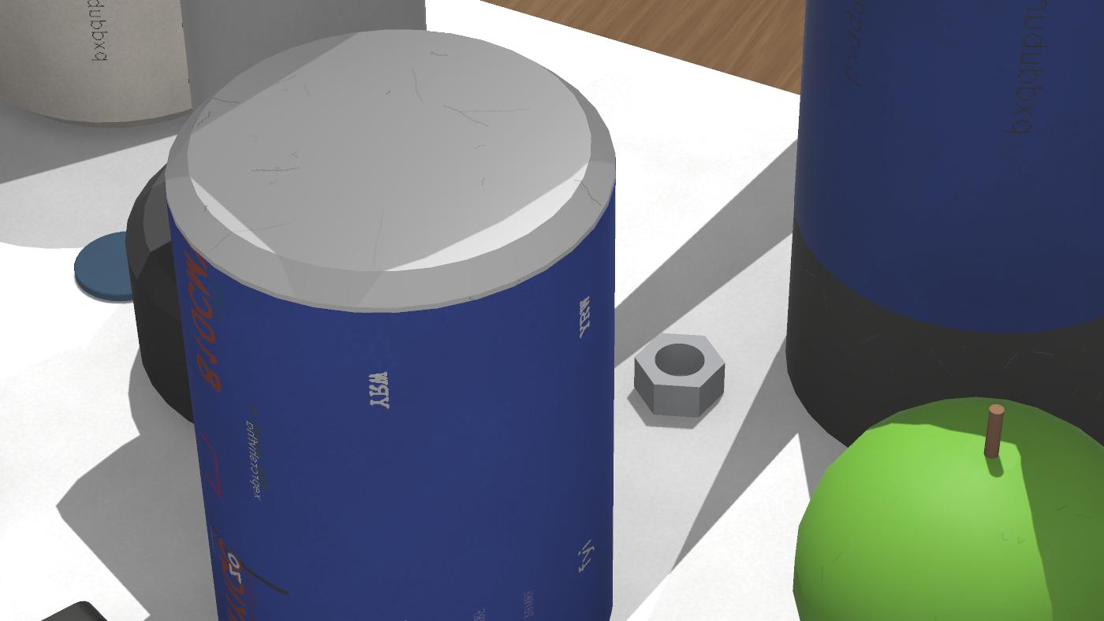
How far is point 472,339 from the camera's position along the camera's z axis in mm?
438

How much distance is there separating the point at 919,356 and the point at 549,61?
0.535 ft

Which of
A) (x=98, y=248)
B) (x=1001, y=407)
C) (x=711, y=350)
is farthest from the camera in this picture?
(x=98, y=248)

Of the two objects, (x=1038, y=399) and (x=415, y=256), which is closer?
(x=415, y=256)

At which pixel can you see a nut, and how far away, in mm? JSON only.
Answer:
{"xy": [679, 361], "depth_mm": 576}

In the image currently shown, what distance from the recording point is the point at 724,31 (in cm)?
182.4

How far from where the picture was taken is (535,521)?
18.57 inches

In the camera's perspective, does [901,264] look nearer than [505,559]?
No

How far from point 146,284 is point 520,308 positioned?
13.6 cm

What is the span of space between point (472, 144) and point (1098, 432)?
0.162 m

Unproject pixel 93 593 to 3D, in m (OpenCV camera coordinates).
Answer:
(-0.087, 0.054, 0.532)

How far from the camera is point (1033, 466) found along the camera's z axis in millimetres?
471

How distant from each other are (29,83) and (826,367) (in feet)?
0.660

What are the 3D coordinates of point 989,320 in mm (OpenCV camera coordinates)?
(82, 2, 524)

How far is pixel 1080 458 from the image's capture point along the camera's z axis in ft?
1.562

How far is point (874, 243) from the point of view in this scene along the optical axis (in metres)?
0.525

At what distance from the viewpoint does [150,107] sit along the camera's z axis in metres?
0.636

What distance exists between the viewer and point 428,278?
1.415 ft
